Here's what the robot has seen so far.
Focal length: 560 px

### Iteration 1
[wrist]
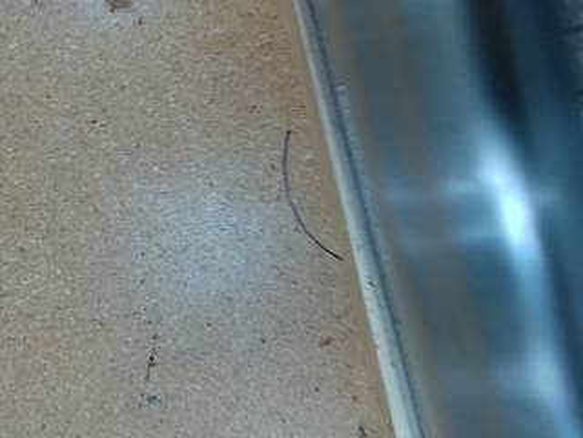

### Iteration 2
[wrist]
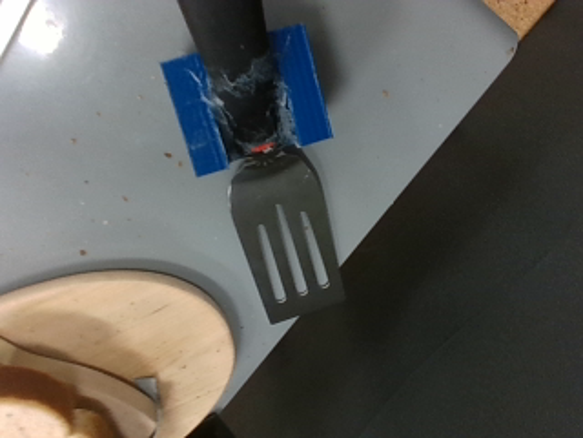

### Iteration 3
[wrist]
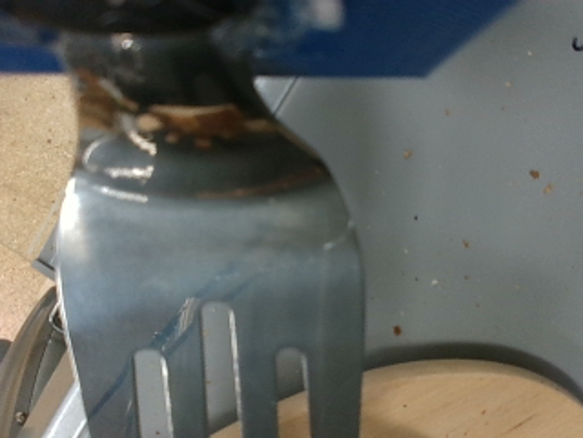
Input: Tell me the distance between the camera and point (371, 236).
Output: 15.9 cm
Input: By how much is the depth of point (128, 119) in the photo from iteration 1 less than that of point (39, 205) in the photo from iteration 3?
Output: 10.8 cm
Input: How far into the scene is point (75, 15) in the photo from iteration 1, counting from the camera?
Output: 27.5 cm
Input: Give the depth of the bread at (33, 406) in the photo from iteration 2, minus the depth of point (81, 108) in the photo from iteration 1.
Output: -7.3 cm
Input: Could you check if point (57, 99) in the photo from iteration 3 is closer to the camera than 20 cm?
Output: no
